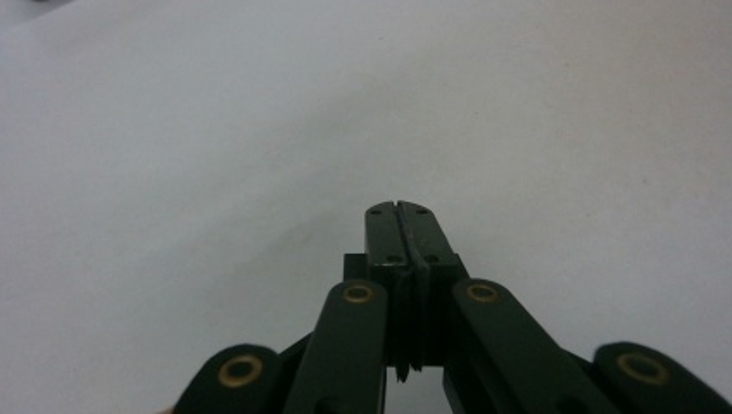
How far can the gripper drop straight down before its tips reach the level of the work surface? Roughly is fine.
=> 2cm
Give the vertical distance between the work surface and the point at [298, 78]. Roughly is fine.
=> 0cm
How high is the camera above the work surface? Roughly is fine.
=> 13cm
